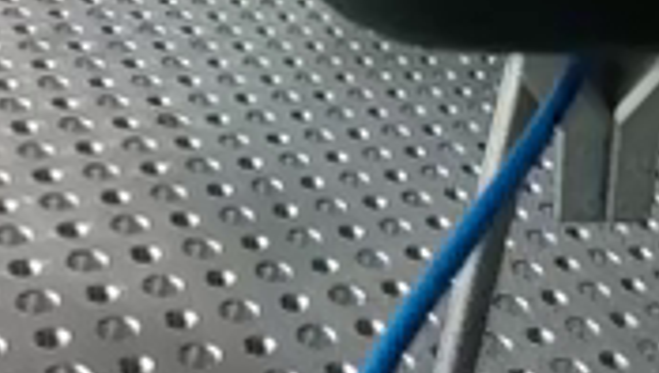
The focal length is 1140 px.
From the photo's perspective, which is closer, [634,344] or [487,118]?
[634,344]

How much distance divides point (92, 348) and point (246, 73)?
164 mm

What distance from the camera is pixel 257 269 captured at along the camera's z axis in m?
0.30

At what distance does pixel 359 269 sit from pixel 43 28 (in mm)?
168

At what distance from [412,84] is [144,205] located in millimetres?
137

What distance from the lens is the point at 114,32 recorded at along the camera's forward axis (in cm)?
42.6

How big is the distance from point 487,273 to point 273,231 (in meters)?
0.12

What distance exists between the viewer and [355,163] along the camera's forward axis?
0.36m

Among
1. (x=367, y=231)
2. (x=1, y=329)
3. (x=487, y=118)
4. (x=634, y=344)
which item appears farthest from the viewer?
(x=487, y=118)

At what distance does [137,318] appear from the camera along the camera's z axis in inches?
10.96

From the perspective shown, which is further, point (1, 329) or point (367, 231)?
point (367, 231)

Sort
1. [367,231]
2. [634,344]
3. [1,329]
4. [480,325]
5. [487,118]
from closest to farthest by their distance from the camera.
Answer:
1. [480,325]
2. [1,329]
3. [634,344]
4. [367,231]
5. [487,118]

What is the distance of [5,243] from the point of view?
0.999ft

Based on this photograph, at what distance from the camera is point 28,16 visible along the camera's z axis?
16.59 inches

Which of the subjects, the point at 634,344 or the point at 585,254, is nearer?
the point at 634,344

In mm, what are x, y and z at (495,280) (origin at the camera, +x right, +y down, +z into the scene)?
(30, 17, 207)

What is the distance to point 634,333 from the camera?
30.1 centimetres

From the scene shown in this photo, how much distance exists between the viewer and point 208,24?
44.5 cm

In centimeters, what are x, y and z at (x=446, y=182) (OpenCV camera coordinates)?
(3.7, -0.1, 36.1)

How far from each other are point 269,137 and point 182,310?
10.1cm

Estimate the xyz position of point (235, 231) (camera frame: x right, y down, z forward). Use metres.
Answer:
(-0.025, 0.012, 0.318)

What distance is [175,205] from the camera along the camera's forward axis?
325 millimetres

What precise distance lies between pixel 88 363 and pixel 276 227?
76 mm
